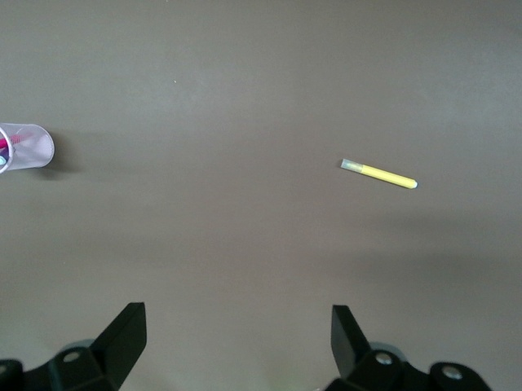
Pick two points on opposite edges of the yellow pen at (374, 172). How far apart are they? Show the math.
Real size ≈ 13.5 cm
Opposite edges: (341, 163), (417, 185)
Apparent size = √((417 − 341)² + (185 − 163)²) = 79 px
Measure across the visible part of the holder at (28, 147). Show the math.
Real size ≈ 8.3 cm
Opposite edges: (27, 124), (27, 168)
Apparent size = 168 − 124 = 44 px
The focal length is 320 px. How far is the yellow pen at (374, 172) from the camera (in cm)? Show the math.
Depth = focal length × real size ÷ apparent size = 320 × 13.5 ÷ 79 = 54.7 cm
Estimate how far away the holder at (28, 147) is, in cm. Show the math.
Depth = focal length × real size ÷ apparent size = 320 × 8.3 ÷ 44 = 60.4 cm
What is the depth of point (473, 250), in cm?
55.7
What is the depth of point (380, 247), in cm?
57.3
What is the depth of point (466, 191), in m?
0.540
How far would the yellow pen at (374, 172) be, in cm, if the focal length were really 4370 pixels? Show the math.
Depth = focal length × real size ÷ apparent size = 4370 × 13.5 ÷ 79 = 746.8 cm
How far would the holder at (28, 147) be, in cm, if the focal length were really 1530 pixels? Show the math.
Depth = focal length × real size ÷ apparent size = 1530 × 8.3 ÷ 44 = 288.6 cm
